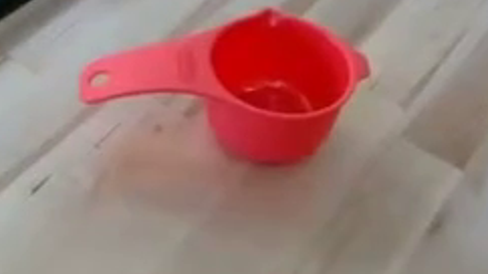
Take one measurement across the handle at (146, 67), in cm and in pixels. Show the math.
Actual size ≈ 6.6 cm
Opposite edges: (84, 71), (209, 65)
Size in the image = √((209 - 84)² + (71 - 65)²) = 125 px
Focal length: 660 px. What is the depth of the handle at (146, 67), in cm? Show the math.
Distance = focal length · actual size / size in the image = 660 · 6.6 / 125 = 34.8 cm
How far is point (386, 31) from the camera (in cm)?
41.8
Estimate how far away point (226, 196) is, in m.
0.335
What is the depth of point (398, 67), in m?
0.399
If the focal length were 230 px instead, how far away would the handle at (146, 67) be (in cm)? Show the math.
Distance = focal length · actual size / size in the image = 230 · 6.6 / 125 = 12.1 cm
